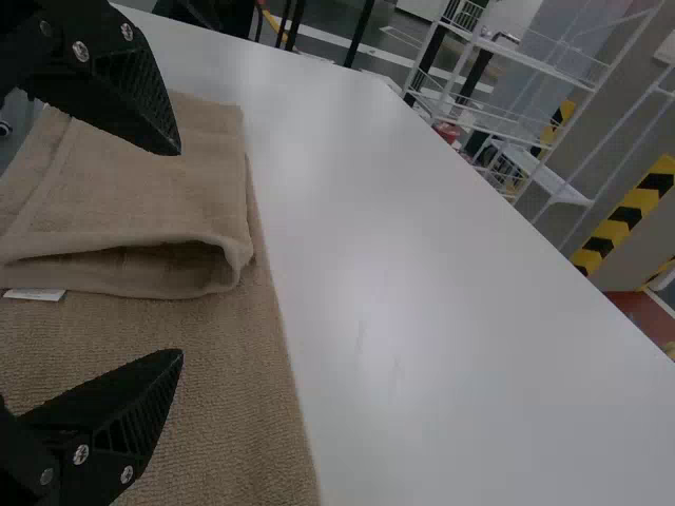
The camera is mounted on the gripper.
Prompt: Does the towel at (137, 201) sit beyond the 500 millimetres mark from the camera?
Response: no

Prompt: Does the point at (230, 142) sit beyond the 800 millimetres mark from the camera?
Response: no

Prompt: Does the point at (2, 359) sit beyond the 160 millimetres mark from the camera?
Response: yes

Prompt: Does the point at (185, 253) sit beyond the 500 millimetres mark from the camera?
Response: no

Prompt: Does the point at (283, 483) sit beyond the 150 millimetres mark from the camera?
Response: yes

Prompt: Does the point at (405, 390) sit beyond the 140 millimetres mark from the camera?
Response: yes

